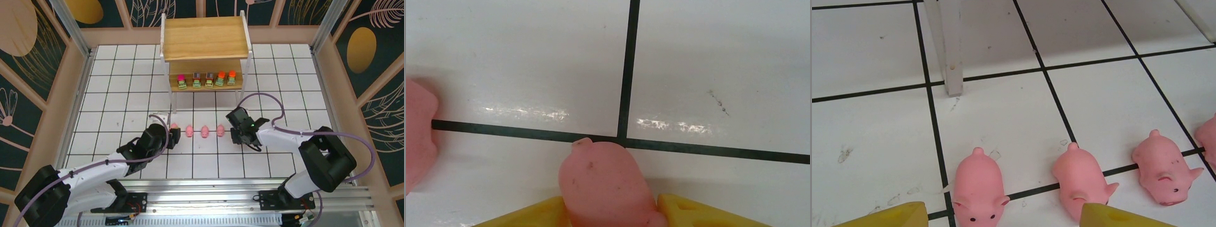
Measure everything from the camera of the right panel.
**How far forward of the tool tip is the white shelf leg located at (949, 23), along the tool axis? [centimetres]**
9.2 centimetres.

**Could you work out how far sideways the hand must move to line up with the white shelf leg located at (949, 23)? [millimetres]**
Left: 30 millimetres.

